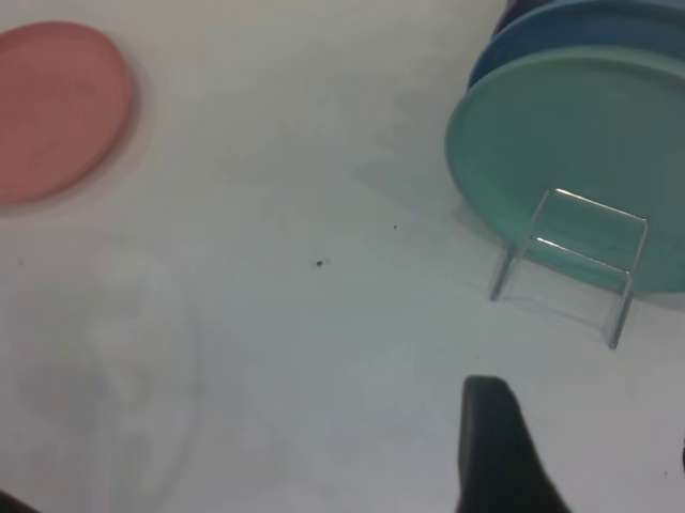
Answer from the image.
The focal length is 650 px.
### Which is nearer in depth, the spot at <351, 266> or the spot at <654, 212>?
spot at <654, 212>

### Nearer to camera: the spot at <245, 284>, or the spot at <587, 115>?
spot at <587, 115>

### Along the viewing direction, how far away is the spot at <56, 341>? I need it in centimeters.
51.1

